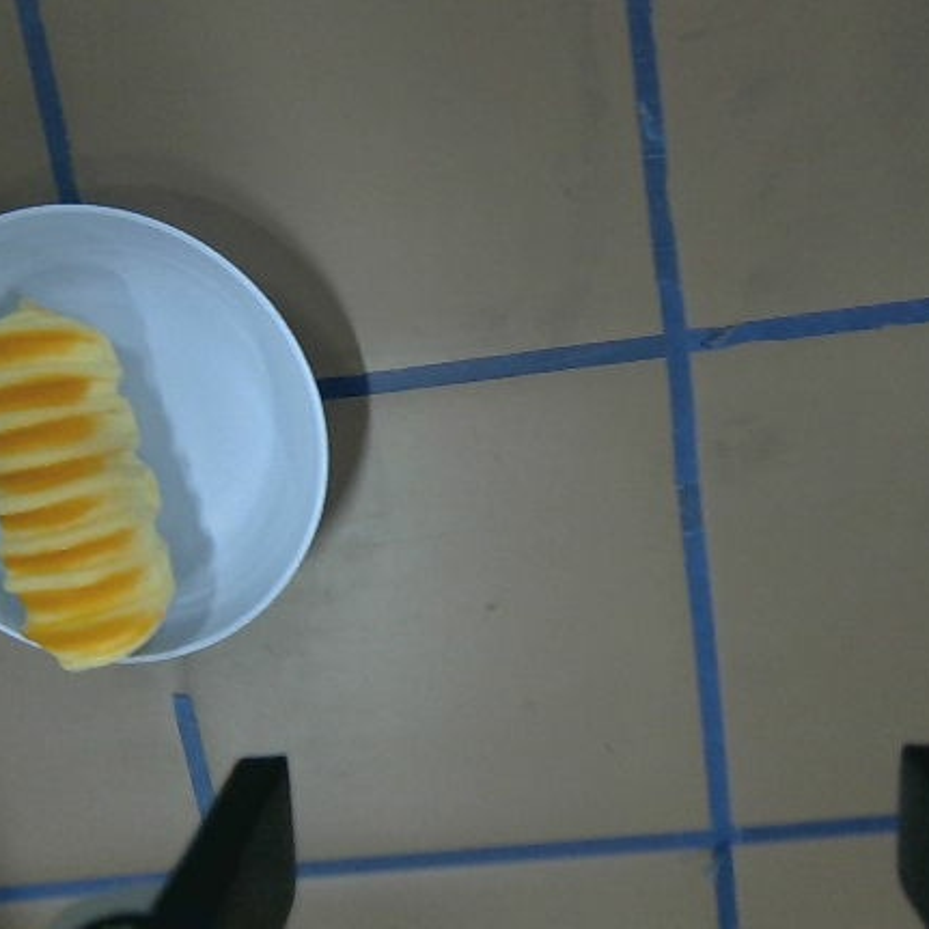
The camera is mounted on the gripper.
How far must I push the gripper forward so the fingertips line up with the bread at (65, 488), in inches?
9.7in.
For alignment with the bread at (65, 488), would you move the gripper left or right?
Left.
